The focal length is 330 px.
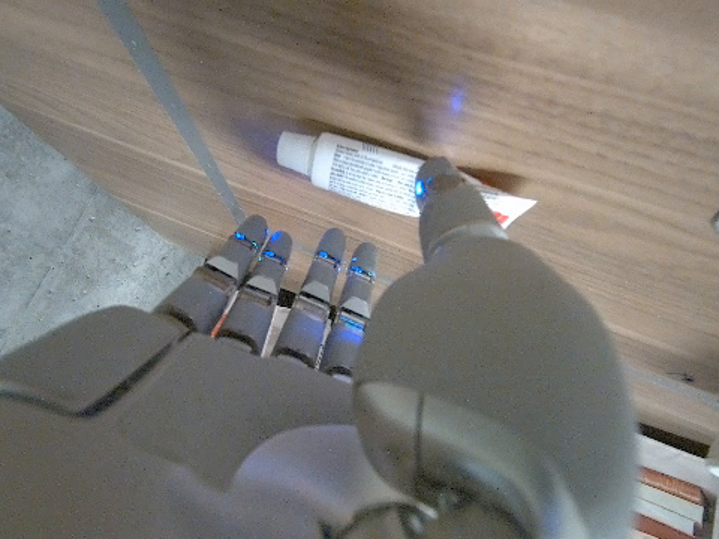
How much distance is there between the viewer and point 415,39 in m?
0.113

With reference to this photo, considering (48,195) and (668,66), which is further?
(48,195)

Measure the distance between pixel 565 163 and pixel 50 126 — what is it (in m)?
0.407

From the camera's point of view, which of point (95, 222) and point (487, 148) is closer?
point (487, 148)

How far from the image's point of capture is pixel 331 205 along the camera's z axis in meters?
0.238

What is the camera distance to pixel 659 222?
0.488 feet

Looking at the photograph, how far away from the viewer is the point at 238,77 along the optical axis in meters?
0.154

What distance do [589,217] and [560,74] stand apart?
0.077 metres

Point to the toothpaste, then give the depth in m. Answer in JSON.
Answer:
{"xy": [381, 171], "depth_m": 0.155}

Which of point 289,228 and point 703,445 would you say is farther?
point 703,445

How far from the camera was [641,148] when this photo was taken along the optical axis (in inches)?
4.79

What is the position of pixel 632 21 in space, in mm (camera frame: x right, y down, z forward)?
(69, -58, 91)

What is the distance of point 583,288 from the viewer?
0.725ft

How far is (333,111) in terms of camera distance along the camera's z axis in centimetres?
15.4

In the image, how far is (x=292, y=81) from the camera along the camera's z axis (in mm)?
146

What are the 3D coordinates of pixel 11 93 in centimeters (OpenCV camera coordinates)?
(-28.6, -13.3, 25.6)

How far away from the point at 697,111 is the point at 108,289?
25.03 inches

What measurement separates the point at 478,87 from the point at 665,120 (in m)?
0.056
